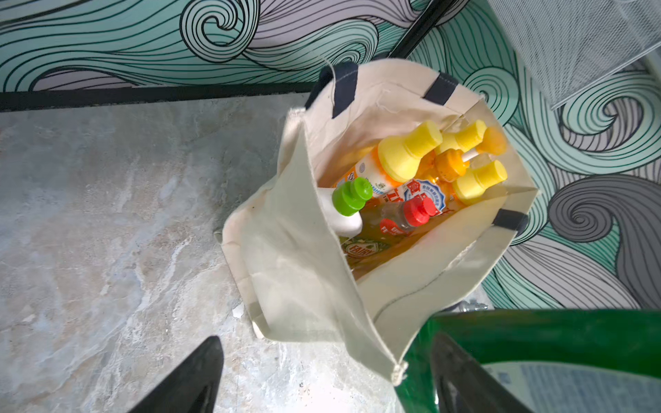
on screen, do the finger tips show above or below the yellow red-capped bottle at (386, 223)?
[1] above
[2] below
[2]
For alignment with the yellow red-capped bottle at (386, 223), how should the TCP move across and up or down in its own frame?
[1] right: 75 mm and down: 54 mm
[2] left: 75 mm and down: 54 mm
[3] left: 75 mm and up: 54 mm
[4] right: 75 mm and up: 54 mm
[1]
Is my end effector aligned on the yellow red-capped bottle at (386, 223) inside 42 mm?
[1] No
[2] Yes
[1]
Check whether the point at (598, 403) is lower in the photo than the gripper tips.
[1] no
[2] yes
[2]
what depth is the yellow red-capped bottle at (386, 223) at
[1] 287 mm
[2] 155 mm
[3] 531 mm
[1]
